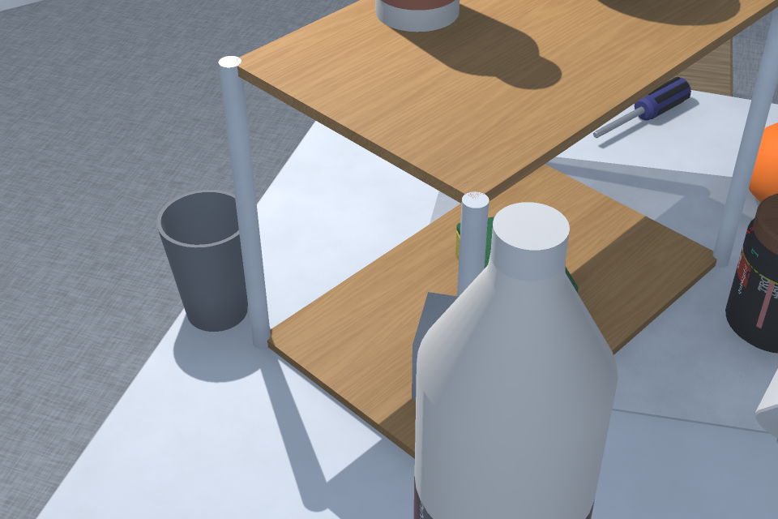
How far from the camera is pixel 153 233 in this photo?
237.9 cm

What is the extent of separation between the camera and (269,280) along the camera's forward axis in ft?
2.84

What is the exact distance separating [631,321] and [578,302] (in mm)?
386

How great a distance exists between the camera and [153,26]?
308.9 centimetres

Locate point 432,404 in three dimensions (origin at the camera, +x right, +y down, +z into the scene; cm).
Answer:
(1.8, 6.1, 45.8)

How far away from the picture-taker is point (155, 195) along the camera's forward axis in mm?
2486

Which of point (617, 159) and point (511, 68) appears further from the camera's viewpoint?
point (617, 159)

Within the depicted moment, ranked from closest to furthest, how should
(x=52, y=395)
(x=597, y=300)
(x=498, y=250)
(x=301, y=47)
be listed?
(x=498, y=250), (x=301, y=47), (x=597, y=300), (x=52, y=395)

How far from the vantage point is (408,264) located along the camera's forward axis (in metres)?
0.87

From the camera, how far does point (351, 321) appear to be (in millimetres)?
817

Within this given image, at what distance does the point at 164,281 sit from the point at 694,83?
1127mm

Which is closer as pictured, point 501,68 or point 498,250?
point 498,250

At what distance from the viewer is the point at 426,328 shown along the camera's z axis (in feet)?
2.41

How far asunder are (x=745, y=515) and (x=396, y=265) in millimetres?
324

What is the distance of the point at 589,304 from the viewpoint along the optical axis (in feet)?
2.72

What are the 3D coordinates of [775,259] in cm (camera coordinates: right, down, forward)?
(26.8, 0.0, 74.9)

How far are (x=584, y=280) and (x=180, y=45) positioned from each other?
2.36m
